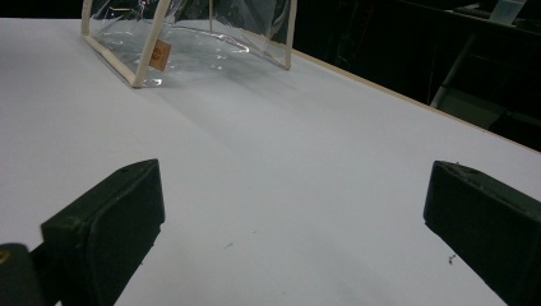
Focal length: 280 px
How far away from the viewer does the spot at pixel (197, 93) sit in inches?
13.0
Given the spot at pixel (317, 40) and the spot at pixel (31, 64), return the one closer to the camera.
spot at pixel (31, 64)
What is the distance between the camera and the spot at pixel (444, 68) in inches?
63.8
What distance is the spot at pixel (439, 205) from the camera at in inches?
3.3
